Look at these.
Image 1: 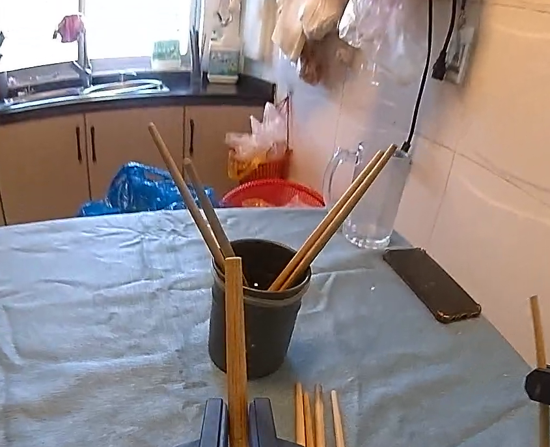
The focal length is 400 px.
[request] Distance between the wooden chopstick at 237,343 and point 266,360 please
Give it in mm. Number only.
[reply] 228
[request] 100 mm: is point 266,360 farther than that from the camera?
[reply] Yes.
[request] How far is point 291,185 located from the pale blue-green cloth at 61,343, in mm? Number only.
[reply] 819
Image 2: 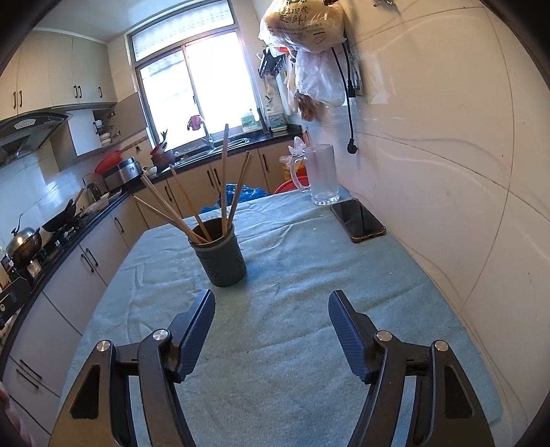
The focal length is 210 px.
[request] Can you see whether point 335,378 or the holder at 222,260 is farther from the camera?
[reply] holder at 222,260
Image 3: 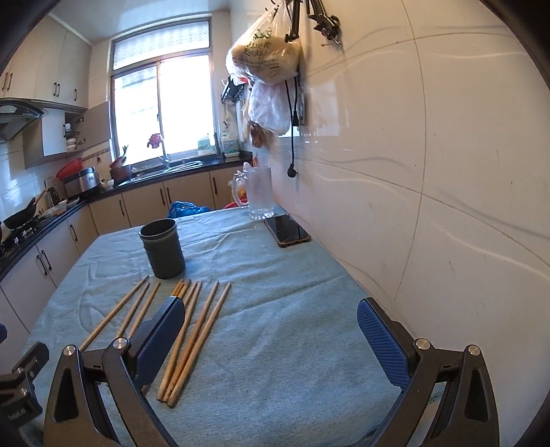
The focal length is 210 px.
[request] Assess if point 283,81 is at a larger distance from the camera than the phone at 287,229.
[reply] Yes.
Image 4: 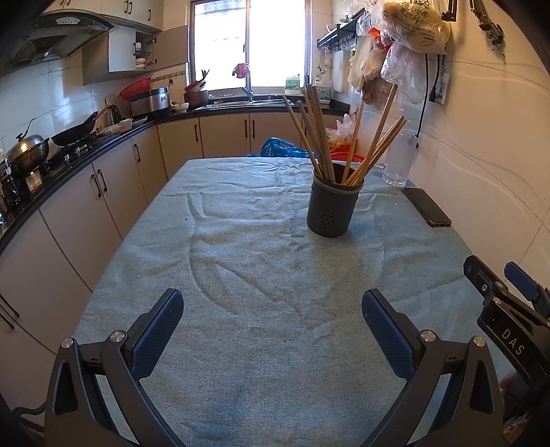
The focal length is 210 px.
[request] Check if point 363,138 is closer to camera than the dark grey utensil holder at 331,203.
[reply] No.
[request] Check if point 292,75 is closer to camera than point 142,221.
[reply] No.
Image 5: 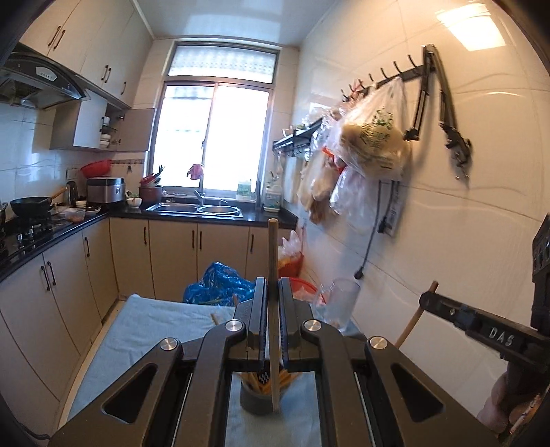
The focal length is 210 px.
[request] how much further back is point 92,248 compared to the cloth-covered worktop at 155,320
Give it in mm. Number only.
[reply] 518
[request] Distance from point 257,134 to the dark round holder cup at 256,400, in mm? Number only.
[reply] 2055
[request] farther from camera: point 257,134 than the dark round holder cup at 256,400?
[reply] Yes.
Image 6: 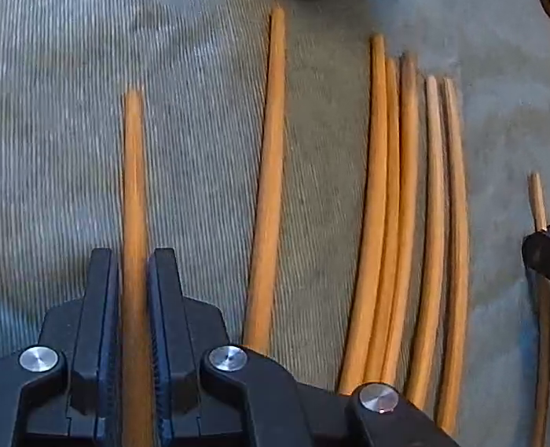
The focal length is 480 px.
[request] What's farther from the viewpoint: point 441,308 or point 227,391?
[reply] point 441,308
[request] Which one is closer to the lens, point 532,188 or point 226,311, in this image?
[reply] point 226,311
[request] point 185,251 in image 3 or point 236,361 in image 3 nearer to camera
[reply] point 236,361 in image 3
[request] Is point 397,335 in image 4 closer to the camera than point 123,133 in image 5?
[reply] Yes.
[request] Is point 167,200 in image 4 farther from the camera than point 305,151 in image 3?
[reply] No.
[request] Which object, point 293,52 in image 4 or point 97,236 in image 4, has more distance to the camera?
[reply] point 293,52 in image 4
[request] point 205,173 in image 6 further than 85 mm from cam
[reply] Yes.
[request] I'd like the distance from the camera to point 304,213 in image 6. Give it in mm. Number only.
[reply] 158
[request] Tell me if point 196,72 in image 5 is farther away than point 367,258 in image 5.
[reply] Yes.
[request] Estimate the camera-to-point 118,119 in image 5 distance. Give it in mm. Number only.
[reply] 1421
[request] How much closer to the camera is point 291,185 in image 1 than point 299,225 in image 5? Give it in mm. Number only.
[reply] 396
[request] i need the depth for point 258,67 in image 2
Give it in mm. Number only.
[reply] 1481
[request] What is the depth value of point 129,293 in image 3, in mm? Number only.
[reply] 330
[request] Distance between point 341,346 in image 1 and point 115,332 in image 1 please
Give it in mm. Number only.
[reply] 230
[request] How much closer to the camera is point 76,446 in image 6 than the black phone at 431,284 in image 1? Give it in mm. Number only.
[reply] 450
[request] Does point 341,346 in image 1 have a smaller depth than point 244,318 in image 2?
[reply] No.
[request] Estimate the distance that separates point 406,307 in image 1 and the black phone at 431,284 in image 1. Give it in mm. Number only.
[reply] 73
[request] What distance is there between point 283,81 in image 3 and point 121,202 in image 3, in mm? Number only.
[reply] 1438
